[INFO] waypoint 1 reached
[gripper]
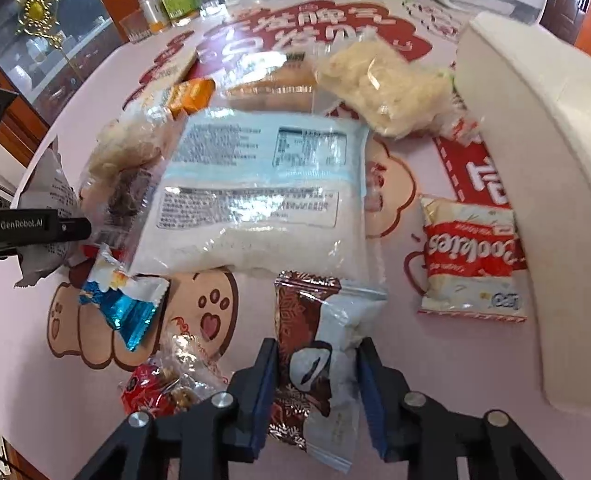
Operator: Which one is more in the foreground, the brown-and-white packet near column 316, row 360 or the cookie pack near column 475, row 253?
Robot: The brown-and-white packet is nearer the lens.
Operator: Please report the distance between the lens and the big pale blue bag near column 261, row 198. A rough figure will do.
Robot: It's 15 centimeters away.
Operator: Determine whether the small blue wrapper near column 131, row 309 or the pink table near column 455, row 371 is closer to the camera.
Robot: The pink table is closer to the camera.
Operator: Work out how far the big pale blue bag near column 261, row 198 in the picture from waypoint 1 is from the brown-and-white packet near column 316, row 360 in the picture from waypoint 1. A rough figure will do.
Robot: About 9 centimeters, straight-line.
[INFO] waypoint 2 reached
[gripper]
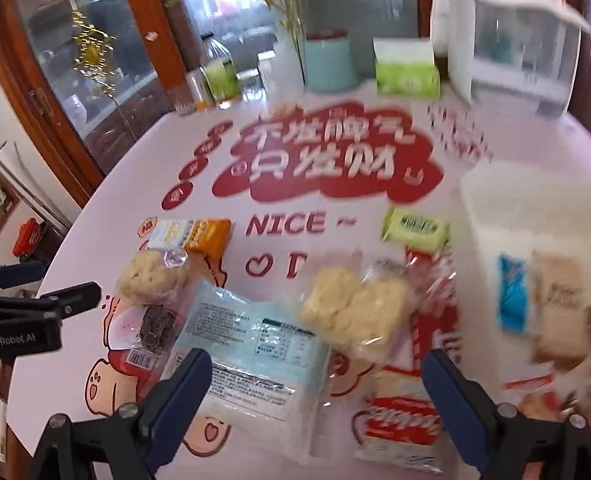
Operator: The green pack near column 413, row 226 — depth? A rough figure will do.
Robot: 26 centimeters, roughly.
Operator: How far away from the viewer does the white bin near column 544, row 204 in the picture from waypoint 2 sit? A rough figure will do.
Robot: About 21 centimeters.
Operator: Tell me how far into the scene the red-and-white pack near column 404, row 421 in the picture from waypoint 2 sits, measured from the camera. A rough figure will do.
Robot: I'd say 16 centimeters.
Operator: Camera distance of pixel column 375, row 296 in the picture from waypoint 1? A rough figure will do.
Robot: It's about 10 centimeters away.
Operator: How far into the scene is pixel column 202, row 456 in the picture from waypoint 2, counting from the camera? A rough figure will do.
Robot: Its depth is about 18 centimeters.
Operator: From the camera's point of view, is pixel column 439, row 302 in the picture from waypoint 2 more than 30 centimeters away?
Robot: No
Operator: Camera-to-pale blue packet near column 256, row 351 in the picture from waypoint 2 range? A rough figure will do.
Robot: Roughly 20 centimeters from the viewpoint.
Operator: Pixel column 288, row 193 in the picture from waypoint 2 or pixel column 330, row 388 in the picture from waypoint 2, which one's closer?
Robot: Pretty sure it's pixel column 330, row 388 in the picture from waypoint 2.
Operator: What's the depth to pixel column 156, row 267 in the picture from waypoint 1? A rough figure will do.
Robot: Somewhere near 15 centimeters.
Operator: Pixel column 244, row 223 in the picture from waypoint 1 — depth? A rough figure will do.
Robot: Maybe 15 centimeters.
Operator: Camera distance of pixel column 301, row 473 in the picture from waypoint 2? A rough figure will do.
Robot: Close to 16 centimeters.
